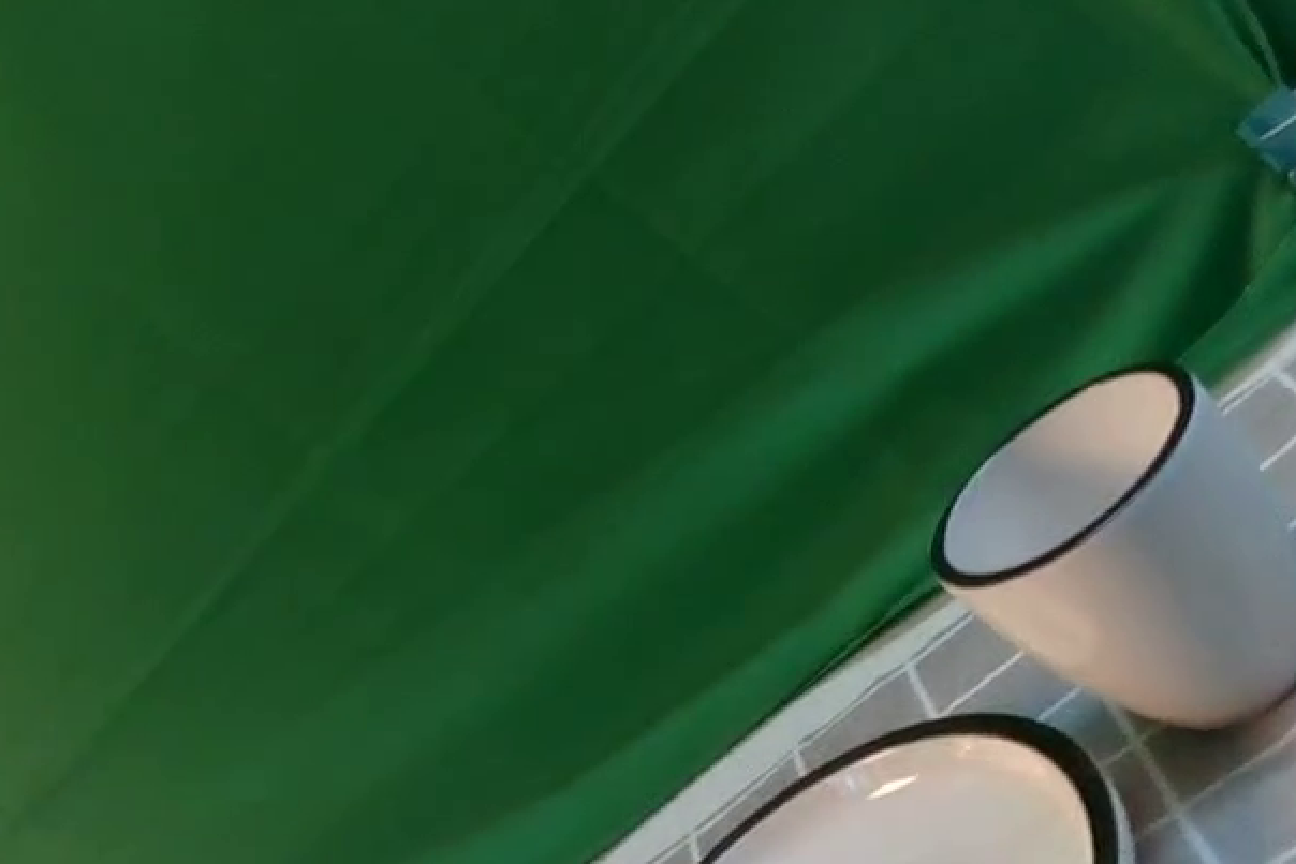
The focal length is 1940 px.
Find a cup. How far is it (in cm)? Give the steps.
Location: (1112, 534)
Edge pixels: (1019, 432), (1283, 696)
Size in the image = sqrt((1283 - 1019)**2 + (696 - 432)**2) = 373 px
Actual size ~ 9.4 cm
Depth = focal length * actual size / size in the image = 1940 * 9.4 / 373 = 48.9 cm
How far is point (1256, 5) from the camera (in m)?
0.620
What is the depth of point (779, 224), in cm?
64.1
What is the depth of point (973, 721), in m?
0.544
